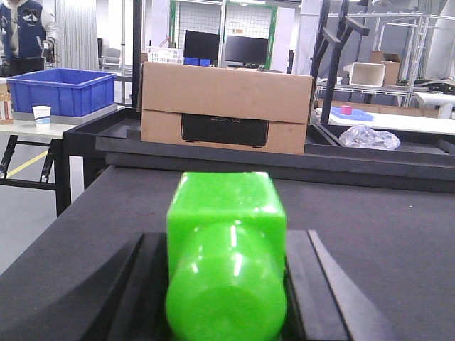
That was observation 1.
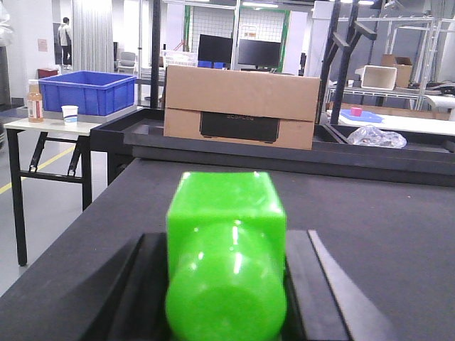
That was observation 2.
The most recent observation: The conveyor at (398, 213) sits 85cm from the camera.
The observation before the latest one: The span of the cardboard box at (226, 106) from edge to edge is 21cm.
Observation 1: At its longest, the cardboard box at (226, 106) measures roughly 44cm.
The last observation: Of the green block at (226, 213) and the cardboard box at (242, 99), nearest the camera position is the green block.
